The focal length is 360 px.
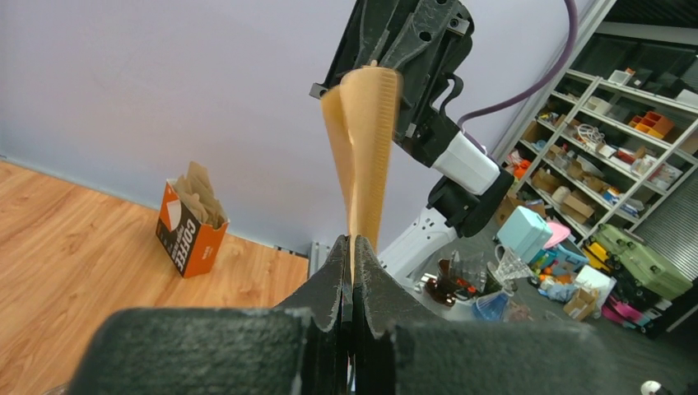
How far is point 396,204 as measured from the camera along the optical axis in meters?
0.892

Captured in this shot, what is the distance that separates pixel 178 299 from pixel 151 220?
0.714ft

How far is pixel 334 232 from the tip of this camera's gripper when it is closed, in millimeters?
774

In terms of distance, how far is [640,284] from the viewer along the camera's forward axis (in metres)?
3.367

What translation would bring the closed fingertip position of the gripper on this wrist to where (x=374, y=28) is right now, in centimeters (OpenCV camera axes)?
(1.3, -12.4, 6.9)

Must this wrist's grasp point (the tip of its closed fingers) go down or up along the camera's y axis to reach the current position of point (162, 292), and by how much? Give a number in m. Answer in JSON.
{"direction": "down", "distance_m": 0.141}

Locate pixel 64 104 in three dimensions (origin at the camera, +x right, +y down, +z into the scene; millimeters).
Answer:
(-594, -196, 719)

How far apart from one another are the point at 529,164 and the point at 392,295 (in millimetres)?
5454

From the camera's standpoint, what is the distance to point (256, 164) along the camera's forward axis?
2.672 ft

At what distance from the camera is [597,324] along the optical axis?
129.02 inches

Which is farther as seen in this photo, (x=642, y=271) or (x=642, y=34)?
(x=642, y=34)

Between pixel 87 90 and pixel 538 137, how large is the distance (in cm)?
543.6

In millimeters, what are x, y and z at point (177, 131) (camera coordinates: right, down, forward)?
(-383, -150, 762)

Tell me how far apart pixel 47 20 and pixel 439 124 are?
0.751 meters

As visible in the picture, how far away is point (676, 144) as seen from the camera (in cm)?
357.3

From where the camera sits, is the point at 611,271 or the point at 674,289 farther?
the point at 611,271

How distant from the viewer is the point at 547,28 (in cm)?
71.2

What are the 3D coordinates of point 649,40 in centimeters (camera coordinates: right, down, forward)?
(349.7, -190.3, 418.3)

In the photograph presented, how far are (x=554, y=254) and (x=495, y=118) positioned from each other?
3.364 metres

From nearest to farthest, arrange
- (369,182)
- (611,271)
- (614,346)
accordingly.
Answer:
(369,182) → (614,346) → (611,271)

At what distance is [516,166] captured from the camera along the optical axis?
5025 millimetres

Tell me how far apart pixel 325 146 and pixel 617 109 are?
484.9cm

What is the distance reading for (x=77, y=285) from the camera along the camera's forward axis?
0.555m

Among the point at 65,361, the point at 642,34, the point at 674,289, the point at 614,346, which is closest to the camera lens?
the point at 65,361

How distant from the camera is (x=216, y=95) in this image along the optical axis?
0.734 meters

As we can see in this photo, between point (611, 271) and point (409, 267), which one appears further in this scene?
point (611, 271)

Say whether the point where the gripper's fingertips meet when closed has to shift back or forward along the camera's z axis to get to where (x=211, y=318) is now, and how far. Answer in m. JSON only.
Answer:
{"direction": "back", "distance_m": 0.117}
